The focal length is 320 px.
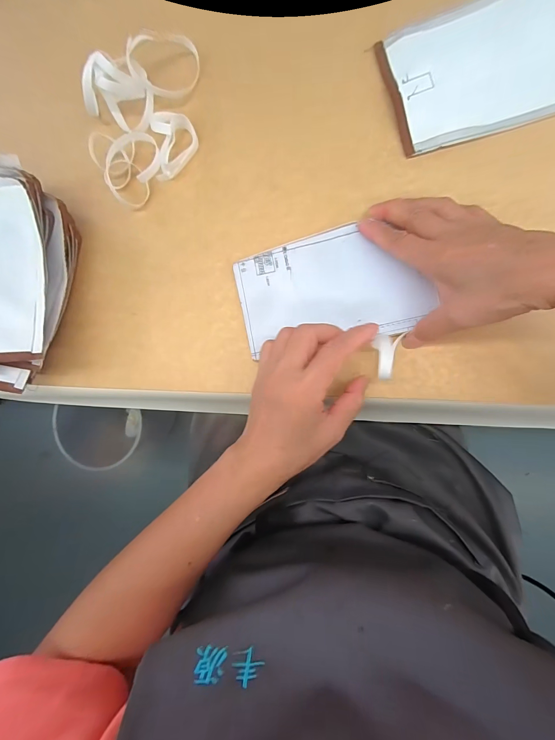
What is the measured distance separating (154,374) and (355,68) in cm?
36.9

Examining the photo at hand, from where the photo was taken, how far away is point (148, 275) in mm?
347

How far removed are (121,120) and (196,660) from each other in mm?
489

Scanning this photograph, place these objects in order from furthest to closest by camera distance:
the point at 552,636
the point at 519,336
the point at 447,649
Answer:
the point at 552,636, the point at 519,336, the point at 447,649

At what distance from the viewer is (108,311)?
0.355 meters

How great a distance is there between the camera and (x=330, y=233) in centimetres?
31.7

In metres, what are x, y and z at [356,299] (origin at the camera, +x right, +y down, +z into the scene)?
(0.076, -0.068, 0.311)

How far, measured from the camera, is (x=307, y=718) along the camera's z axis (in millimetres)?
159

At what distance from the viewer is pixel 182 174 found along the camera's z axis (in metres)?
0.346

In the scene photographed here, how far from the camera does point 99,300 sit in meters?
0.357

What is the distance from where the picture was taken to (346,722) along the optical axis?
0.509 ft

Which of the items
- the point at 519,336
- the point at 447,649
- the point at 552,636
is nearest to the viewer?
the point at 447,649

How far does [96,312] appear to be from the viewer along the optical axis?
14.06 inches

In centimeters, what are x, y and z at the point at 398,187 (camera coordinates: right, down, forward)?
(11.9, -18.0, 31.8)

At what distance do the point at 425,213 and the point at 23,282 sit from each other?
1.215 ft

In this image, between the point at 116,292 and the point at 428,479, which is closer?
the point at 116,292

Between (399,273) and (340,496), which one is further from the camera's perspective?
(340,496)

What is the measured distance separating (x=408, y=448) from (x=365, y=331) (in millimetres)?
228

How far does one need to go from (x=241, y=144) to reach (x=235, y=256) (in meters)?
0.118

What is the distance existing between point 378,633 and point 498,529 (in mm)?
272

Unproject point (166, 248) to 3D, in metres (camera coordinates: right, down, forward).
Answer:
(-0.119, -0.129, 0.346)

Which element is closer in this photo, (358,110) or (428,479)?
(358,110)

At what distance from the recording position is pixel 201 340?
0.338 meters
